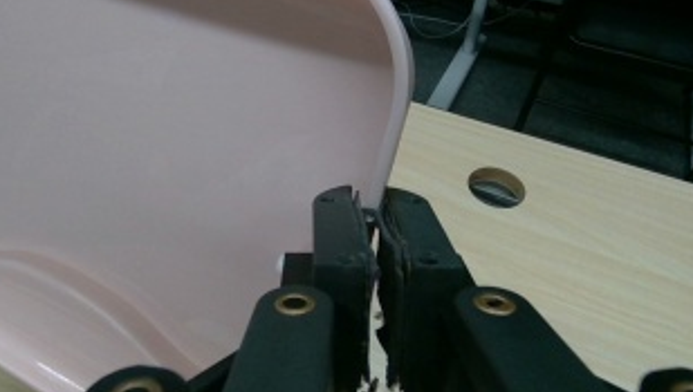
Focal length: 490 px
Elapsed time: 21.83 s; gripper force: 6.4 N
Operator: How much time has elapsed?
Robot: The elapsed time is 21.83 s.
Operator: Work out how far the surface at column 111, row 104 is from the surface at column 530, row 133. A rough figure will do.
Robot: 1.47 m.
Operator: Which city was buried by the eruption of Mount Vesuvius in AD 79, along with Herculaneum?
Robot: Pompeii
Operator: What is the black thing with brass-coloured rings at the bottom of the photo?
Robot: A gripper
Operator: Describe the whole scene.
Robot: A black two-fingered gripper is at the rim of a large, pale pink plastic object that fills much of the left side. To the right is a light wooden tabletop with a round hole in it. Beyond the table there is a dark floor and part of a grey metal leg.
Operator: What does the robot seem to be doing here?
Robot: Gripping the edge of a container
